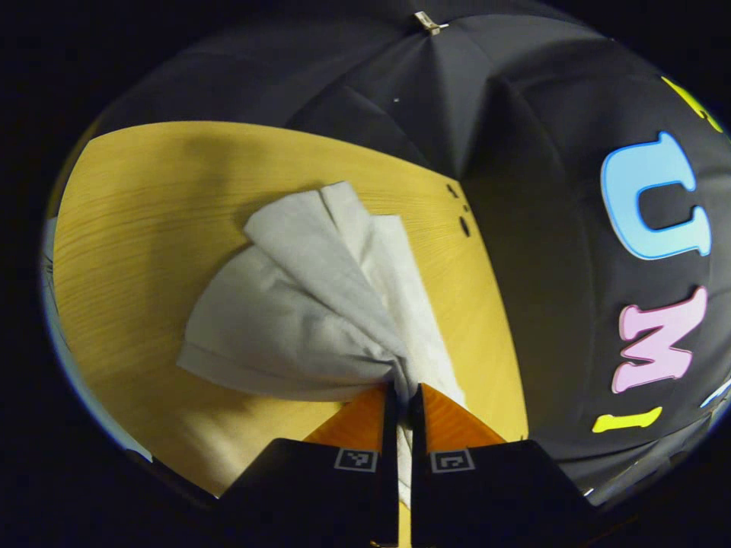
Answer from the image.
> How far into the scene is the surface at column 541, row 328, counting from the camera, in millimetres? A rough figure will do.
515 millimetres
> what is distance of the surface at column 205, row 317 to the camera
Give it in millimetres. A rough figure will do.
102 millimetres
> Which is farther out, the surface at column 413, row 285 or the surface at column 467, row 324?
the surface at column 467, row 324
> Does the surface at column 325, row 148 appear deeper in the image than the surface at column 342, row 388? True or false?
true
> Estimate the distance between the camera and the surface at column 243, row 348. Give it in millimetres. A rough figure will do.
108 millimetres
